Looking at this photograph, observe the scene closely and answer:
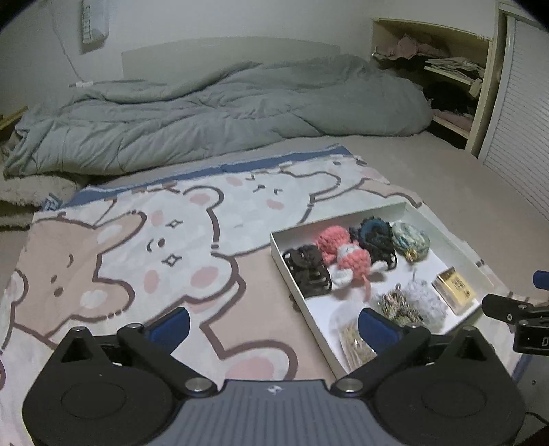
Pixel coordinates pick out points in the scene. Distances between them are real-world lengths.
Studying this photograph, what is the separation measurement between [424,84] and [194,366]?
174.8cm

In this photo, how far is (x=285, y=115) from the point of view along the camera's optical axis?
0.816 metres

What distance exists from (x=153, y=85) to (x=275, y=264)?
104.1cm

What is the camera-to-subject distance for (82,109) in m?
0.627

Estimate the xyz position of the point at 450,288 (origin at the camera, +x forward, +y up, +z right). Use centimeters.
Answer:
(35.3, -6.1, 29.4)

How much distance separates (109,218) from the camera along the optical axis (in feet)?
1.672

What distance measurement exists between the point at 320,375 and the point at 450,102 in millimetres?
1501

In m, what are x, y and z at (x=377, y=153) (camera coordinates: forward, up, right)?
(0.813, 0.346, 0.367)

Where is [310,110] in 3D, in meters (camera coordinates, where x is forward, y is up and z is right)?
(0.840, 0.518, 0.132)

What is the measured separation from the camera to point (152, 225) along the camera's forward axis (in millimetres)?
494

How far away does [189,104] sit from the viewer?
2.766 feet

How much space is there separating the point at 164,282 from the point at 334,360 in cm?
28.8

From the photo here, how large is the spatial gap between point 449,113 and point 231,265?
135.4cm

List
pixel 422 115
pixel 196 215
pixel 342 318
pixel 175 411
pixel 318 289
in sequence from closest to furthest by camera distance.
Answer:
1. pixel 175 411
2. pixel 342 318
3. pixel 318 289
4. pixel 196 215
5. pixel 422 115

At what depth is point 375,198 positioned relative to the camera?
576 mm

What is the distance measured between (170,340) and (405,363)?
0.345ft

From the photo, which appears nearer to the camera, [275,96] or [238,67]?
[275,96]

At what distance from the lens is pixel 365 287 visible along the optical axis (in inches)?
15.44

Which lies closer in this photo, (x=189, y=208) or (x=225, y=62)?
(x=189, y=208)

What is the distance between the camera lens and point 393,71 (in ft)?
3.780

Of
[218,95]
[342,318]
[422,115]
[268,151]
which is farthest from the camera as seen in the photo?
[422,115]

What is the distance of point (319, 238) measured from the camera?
46.0cm

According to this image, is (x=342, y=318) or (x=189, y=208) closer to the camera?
(x=342, y=318)
